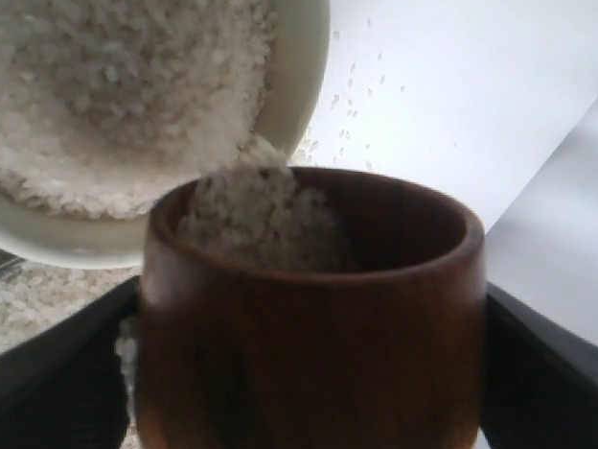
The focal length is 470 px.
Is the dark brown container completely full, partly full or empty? Partly full
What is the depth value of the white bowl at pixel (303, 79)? 7.1 in
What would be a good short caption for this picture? Rice being poured between containers
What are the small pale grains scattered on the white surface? Grains of rice
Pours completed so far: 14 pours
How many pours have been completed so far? 14 pours
